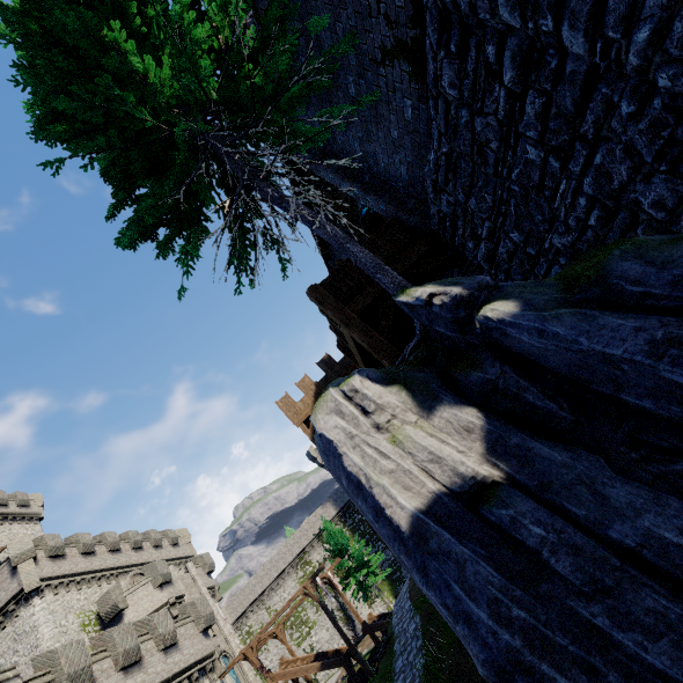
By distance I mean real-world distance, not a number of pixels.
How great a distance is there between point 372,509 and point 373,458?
0.46 meters

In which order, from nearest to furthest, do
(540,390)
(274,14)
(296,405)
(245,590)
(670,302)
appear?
(670,302) < (540,390) < (274,14) < (296,405) < (245,590)

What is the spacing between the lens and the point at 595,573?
7.83 ft

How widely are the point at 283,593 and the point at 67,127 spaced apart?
205 ft

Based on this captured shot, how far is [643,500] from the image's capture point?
8.41ft

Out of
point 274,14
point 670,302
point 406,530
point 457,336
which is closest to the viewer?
point 670,302

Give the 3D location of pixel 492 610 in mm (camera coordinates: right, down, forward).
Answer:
(988, 1753, 2447)

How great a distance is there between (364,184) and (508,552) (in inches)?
343

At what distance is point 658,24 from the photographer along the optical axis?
2473 mm

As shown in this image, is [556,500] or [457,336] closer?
[556,500]

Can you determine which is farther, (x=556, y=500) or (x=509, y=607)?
(x=556, y=500)

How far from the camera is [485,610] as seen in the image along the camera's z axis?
246cm

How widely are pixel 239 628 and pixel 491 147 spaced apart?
220 feet

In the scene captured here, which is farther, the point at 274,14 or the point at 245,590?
the point at 245,590

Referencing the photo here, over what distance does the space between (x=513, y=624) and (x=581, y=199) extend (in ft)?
14.3

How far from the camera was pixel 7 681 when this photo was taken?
46.4 feet

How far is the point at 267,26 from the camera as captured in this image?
19.0 feet

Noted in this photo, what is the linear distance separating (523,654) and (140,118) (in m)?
7.22

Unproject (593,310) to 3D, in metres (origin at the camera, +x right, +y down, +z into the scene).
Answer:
(1.77, -0.22, 2.59)

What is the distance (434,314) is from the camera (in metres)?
3.90

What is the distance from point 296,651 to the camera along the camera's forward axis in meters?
50.9

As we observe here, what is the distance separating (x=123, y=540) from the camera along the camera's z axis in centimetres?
3666

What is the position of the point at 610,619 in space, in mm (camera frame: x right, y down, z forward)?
(1606, 1656, 2233)
